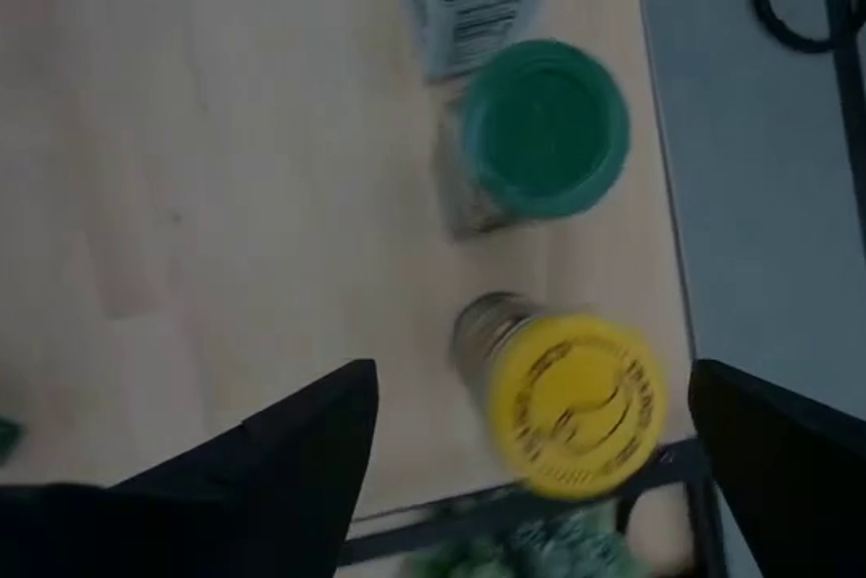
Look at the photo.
Lateral alignment with the yellow-lidded jar at <576, 400>: which direction should the gripper move?
right

Which direction on screen, down or up, brings the green-lidded jar at <539, 130> to the yellow-lidded jar at <576, 400>?
down

